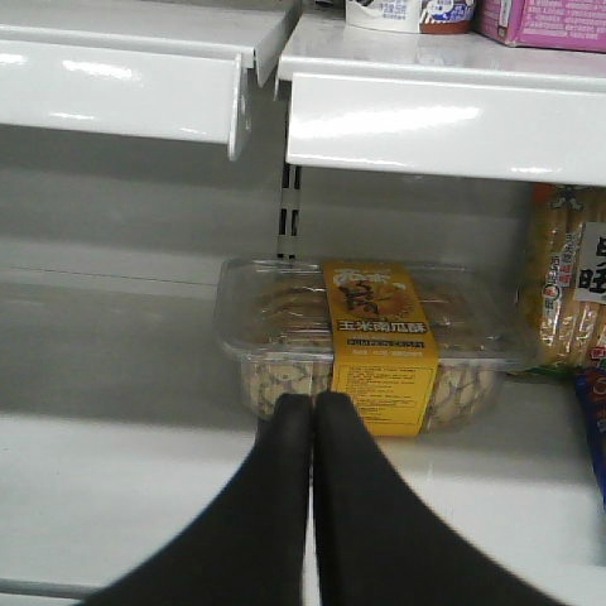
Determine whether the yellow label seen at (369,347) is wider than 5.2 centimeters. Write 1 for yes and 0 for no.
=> 1
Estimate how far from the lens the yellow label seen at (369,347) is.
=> 438 millimeters.
